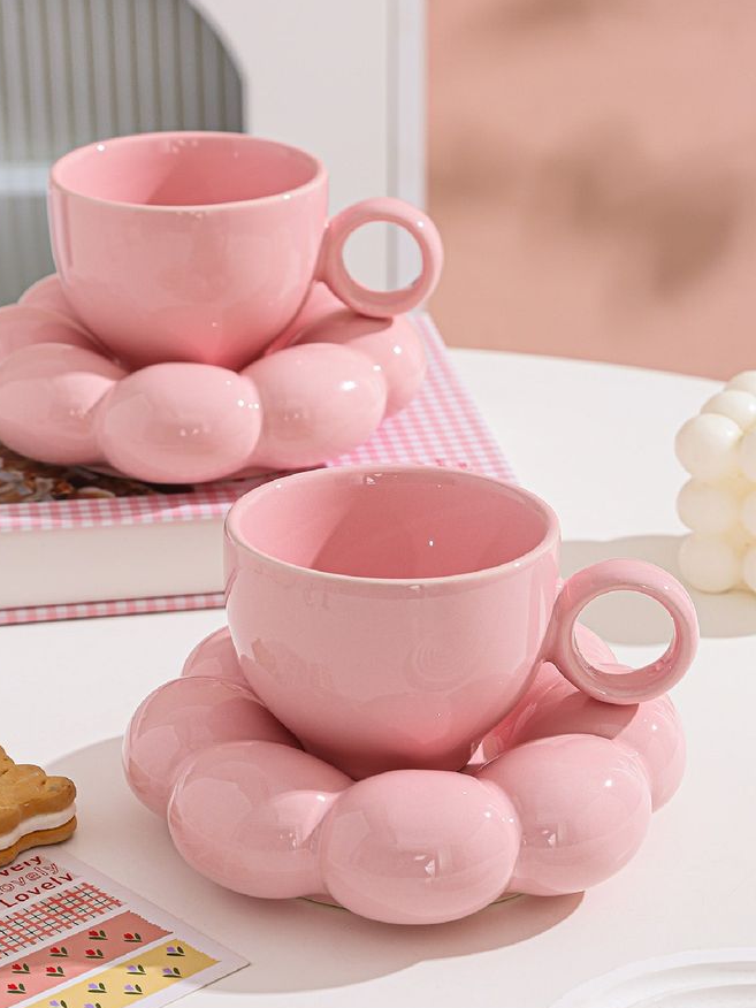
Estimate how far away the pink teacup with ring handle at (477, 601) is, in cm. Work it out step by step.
Edges: (227, 628), (693, 607)
Actual span ≈ 13.2 cm
Apparent span = √((693 - 227)² + (628 - 607)²) = 466 px
Focal length ≈ 3330 px
Depth = focal length × actual span / apparent span = 3330 × 13.2 / 466 = 94.3 cm
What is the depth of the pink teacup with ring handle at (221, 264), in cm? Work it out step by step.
Edges: (52, 249), (441, 249)
Actual span ≈ 13.3 cm
Apparent span = 441 - 52 = 389 px
Depth = focal length × actual span / apparent span = 3330 × 13.3 / 389 = 113.9 cm
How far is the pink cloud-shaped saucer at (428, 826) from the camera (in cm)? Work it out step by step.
Edges: (125, 735), (674, 795)
Actual span ≈ 15.3 cm
Apparent span = √((674 - 125)² + (795 - 735)²) = 552 px
Depth = focal length × actual span / apparent span = 3330 × 15.3 / 552 = 92.3 cm
